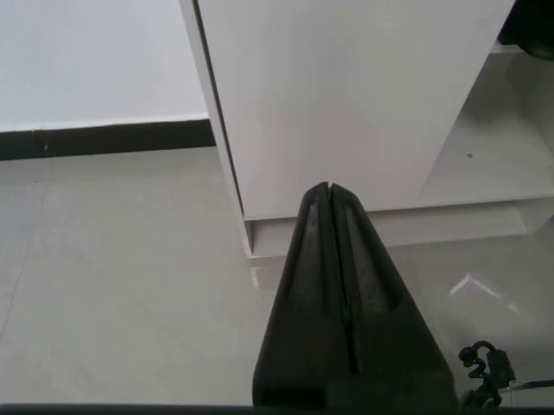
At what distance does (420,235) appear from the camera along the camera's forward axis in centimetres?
58.2

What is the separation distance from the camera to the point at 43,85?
58.4cm

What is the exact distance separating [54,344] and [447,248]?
0.585 metres

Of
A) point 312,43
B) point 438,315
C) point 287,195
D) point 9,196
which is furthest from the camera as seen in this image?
point 9,196

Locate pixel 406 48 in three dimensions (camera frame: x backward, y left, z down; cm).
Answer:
(-29.2, -10.1, -12.4)

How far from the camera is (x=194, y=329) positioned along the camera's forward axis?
20.83 inches

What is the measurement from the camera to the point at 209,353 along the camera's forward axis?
1.677 ft

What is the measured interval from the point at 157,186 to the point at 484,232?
21.30 inches

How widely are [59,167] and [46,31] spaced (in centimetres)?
24.3

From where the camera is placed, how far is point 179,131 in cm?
66.5

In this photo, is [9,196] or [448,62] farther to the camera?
[9,196]

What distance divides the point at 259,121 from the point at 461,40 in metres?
0.177

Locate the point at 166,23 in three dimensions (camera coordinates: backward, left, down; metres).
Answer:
(-0.517, 0.147, -0.246)

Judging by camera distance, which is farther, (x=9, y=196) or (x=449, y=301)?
(x=9, y=196)

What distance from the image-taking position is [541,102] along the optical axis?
1.675 ft

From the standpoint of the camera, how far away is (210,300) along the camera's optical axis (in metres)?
0.551

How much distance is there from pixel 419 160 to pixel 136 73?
42.7 cm

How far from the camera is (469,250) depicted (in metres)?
0.582

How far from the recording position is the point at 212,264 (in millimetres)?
581

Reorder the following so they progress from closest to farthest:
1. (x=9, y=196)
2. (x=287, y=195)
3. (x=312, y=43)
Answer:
1. (x=312, y=43)
2. (x=287, y=195)
3. (x=9, y=196)

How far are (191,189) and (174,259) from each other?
12.9cm

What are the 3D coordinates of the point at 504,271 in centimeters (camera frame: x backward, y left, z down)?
(-56.2, -35.1, 9.9)

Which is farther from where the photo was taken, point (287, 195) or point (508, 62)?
point (508, 62)
